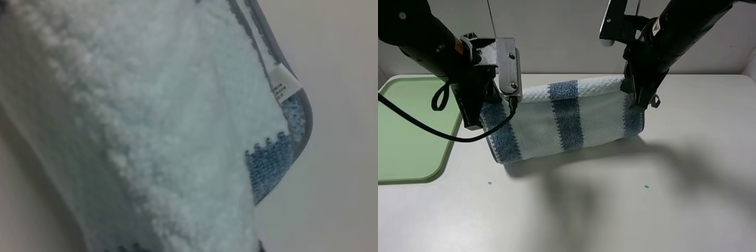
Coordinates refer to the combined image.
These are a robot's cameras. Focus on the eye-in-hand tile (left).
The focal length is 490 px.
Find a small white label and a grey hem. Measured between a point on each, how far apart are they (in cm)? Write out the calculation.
Small white label: pixel (284, 82), depth: about 30.4 cm
Grey hem: pixel (308, 119), depth: about 32.3 cm
Difference across the image: about 2.9 cm
Depth difference = 32.3 - 30.4 = 1.9 cm
Distance = sqrt(difference across the image^2 + depth difference^2) = sqrt(2.9^2 + 1.9^2) = 3.5 cm
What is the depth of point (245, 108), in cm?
27.4
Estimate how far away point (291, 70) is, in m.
0.317
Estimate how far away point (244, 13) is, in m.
0.296
